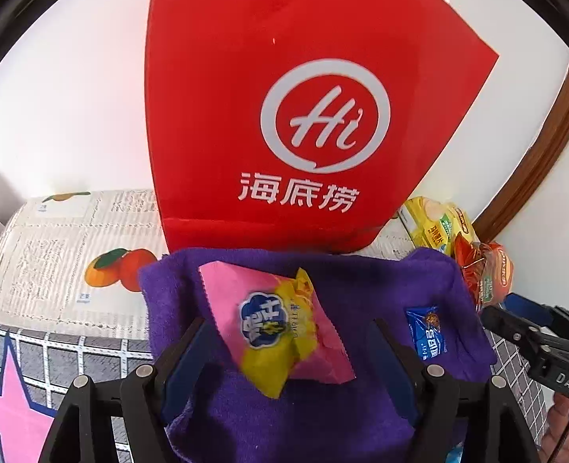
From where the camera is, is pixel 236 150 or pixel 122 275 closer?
pixel 236 150

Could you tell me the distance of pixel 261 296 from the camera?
15.2 cm

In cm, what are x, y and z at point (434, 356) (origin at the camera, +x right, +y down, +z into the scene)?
(16.6, 13.2, 20.2)

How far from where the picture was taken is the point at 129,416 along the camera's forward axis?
0.142ft

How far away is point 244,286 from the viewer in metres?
0.158

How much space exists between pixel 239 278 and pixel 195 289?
0.045 m

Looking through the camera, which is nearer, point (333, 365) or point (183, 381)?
point (183, 381)

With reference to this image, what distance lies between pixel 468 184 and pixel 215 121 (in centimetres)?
50.5

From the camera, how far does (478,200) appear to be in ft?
1.465

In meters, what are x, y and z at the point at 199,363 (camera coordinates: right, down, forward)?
(-0.037, 0.055, 0.087)

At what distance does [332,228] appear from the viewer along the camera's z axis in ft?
0.747

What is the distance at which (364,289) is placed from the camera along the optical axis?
0.235 meters

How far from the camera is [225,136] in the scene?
141 millimetres

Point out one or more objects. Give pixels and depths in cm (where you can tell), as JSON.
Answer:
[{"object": "blue packet", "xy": [429, 332], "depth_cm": 21.3}, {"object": "checked cloth", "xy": [56, 358]}, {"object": "purple towel", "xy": [333, 437], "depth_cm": 13.9}, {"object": "tall red paper bag", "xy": [294, 120], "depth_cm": 13.9}]

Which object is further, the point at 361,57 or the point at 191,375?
the point at 361,57

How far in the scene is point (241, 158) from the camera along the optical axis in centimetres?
15.7

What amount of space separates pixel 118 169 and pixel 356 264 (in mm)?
301

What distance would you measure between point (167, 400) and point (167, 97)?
145 millimetres
